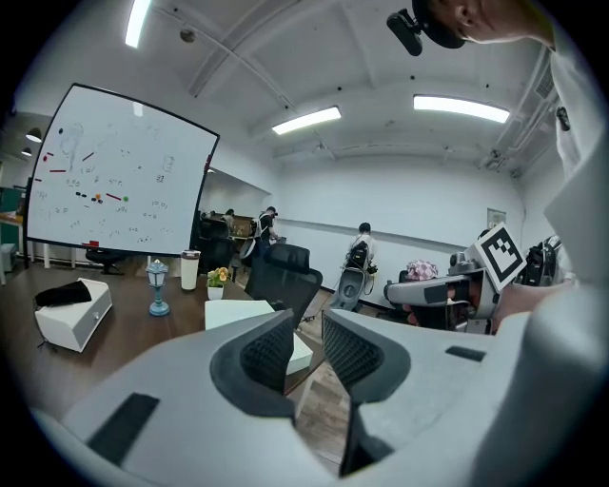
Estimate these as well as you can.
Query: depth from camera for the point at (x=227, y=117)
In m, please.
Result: 2.328
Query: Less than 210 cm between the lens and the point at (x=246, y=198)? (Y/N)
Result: N
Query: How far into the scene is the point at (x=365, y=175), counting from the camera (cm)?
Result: 271.0
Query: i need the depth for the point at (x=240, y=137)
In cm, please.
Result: 274.5
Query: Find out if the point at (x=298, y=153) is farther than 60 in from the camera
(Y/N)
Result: Y
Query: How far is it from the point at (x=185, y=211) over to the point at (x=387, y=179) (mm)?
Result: 3104
